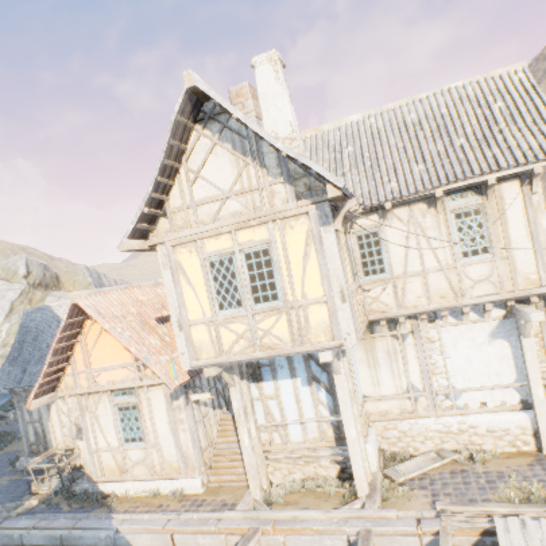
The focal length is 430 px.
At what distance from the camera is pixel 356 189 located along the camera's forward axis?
11849mm

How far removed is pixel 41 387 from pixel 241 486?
21.7 ft

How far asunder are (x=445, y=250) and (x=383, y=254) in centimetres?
151

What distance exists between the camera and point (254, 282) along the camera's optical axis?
373 inches

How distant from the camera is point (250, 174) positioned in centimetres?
934

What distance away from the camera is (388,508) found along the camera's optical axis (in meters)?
9.43

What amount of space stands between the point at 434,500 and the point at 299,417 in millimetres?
3623

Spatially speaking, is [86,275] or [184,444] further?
[86,275]

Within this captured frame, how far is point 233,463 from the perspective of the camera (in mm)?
12765

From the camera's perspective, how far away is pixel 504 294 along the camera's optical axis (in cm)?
1100

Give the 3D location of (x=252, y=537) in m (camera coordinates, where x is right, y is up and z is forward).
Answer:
(-0.47, -5.88, 9.41)

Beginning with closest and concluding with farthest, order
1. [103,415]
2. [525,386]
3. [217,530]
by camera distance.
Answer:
1. [217,530]
2. [525,386]
3. [103,415]

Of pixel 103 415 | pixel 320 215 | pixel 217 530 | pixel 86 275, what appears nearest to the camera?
pixel 320 215

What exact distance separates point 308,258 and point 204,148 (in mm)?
3362

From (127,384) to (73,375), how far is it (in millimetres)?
1976

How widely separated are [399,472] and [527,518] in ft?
10.2

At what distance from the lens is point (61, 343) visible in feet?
40.0

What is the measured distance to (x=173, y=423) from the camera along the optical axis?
12.4 meters

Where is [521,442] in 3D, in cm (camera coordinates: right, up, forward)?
(636, -439, 1146)

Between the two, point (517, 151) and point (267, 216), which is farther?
point (517, 151)

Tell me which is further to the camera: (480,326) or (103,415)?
(103,415)

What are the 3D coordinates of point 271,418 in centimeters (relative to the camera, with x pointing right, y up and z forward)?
(-7, -400, 1176)

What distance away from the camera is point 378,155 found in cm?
1236
